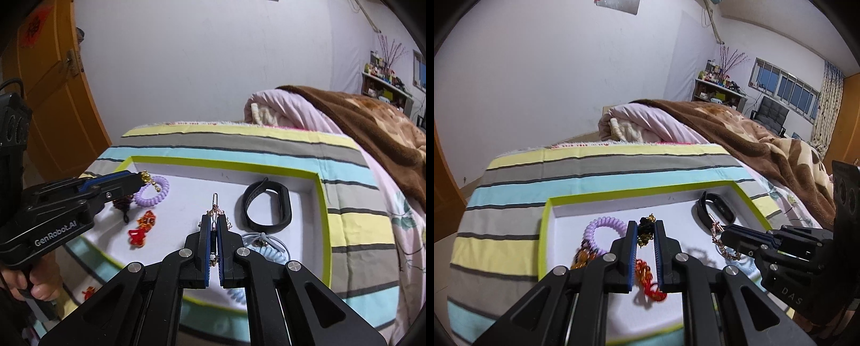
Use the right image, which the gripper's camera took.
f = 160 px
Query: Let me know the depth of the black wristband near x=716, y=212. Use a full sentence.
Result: The black wristband near x=716, y=212 lies at roughly 22.9 centimetres from the camera.
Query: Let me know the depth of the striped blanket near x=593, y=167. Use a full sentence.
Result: The striped blanket near x=593, y=167 lies at roughly 26.5 centimetres from the camera.
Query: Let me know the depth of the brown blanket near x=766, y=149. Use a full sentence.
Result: The brown blanket near x=766, y=149 lies at roughly 57.5 centimetres from the camera.
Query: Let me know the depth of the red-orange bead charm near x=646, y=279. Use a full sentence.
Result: The red-orange bead charm near x=646, y=279 lies at roughly 13.5 centimetres from the camera.
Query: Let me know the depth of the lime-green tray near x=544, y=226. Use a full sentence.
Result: The lime-green tray near x=544, y=226 lies at roughly 13.7 centimetres from the camera.
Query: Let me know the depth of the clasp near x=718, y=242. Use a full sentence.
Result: The clasp near x=718, y=242 lies at roughly 15.4 centimetres from the camera.
